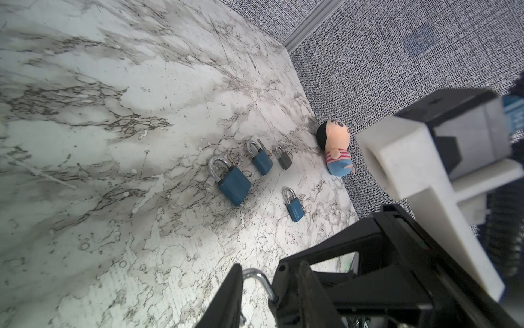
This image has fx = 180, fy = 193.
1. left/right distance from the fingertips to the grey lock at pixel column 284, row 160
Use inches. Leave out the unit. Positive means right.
1.5
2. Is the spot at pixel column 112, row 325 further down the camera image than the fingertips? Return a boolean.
true
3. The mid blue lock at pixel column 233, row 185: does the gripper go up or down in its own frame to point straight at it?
down
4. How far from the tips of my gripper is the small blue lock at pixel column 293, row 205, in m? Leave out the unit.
0.271
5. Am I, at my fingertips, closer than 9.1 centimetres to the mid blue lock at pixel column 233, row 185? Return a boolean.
false
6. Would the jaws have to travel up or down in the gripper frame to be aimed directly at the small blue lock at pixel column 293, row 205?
down
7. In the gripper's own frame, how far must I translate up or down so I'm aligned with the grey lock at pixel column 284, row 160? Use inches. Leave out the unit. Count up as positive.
-3.0
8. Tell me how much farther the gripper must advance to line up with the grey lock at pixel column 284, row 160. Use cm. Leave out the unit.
30.4
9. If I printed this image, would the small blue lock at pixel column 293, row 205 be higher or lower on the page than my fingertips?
higher
